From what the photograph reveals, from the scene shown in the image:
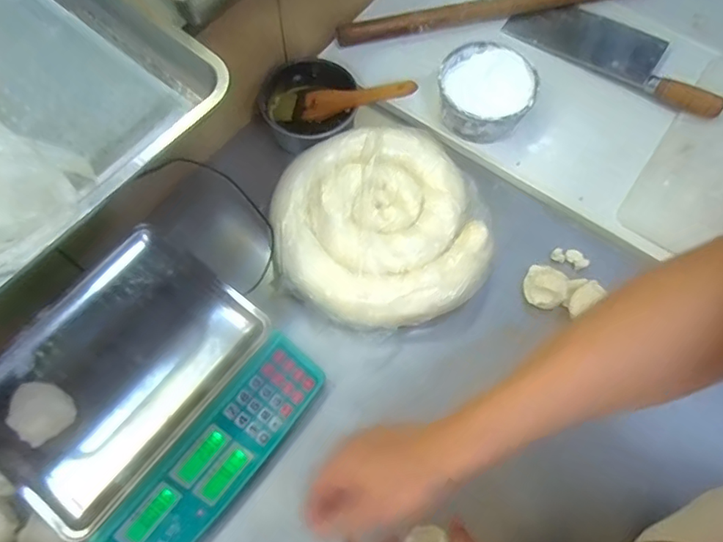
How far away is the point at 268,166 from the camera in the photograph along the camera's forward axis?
2.625 ft

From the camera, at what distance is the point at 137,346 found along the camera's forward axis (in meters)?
0.577

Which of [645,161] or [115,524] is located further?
[645,161]

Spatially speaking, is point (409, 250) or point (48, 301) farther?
point (48, 301)

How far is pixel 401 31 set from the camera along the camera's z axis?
842 mm

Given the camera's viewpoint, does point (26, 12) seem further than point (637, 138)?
No

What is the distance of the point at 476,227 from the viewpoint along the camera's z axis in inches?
26.00

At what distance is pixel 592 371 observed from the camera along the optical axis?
1.162 feet

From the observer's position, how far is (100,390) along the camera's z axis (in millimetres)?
559

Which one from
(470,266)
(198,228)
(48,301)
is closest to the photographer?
(470,266)

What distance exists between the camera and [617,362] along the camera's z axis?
350mm

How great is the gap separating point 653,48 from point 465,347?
551 millimetres

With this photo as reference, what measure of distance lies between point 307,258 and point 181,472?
0.904 feet

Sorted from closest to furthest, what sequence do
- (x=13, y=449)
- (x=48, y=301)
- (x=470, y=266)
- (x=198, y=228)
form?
(x=13, y=449), (x=470, y=266), (x=48, y=301), (x=198, y=228)

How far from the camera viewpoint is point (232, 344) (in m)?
0.565

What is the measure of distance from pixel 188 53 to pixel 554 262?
515mm

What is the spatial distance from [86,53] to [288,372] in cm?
39.8

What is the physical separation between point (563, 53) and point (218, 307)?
66.3 centimetres

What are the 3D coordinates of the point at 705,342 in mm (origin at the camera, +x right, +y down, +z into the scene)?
(212, 44, 333)

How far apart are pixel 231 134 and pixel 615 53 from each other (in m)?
0.597

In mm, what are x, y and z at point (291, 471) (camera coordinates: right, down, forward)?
(-82, 235, 632)

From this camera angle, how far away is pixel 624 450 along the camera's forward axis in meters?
0.659

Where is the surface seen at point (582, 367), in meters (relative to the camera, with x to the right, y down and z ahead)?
(0.146, 0.064, 0.356)
